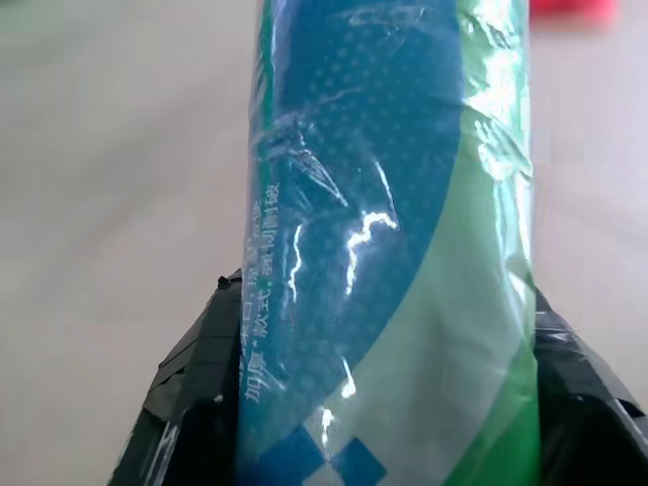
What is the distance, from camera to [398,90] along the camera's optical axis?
6.2 centimetres

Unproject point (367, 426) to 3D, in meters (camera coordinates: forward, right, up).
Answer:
(0.056, 0.007, -0.026)

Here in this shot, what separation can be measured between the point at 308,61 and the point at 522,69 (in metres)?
0.036

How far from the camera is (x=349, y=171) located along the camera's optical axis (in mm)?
60

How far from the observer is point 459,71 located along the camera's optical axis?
6.1 cm

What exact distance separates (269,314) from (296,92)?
0.036 metres

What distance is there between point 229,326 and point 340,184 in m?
0.031

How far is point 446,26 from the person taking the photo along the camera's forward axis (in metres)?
0.062

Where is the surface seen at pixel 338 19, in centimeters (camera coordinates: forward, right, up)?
(6.4, 0.3, 3.6)

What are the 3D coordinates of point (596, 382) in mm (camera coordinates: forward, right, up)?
(62, 44, -22)

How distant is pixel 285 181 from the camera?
0.202 ft

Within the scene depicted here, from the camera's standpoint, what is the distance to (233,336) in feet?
0.217

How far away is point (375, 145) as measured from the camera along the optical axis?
0.061 m

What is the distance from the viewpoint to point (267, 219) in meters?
0.062

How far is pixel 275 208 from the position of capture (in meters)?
0.062
